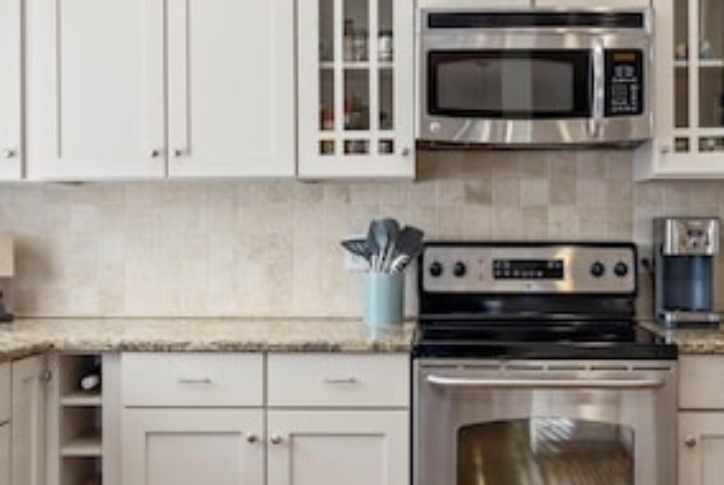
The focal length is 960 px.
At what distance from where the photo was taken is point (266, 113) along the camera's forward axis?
303 cm

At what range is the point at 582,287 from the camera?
321cm

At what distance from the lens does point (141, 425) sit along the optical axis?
2.78 meters

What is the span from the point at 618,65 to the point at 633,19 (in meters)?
0.15

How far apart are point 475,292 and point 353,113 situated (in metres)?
0.74

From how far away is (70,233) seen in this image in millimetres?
3404

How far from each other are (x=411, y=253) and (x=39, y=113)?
1.25 m

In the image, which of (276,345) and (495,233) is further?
(495,233)

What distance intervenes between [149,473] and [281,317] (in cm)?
75

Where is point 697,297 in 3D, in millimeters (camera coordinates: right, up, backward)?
(1072, -175, -3015)

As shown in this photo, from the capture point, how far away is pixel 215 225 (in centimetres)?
337

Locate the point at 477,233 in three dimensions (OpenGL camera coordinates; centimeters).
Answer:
(40, 3, -331)

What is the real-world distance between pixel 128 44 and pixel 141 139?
299mm

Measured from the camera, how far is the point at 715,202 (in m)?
3.24

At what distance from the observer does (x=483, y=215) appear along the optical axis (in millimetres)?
3306

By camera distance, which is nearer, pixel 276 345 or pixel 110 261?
pixel 276 345

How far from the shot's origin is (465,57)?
9.69 feet

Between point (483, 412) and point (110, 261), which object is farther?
point (110, 261)

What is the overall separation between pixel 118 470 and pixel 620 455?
56.2 inches

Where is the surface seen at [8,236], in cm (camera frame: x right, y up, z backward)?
(-118, 2, -329)

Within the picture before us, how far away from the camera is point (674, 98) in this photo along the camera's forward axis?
2932mm
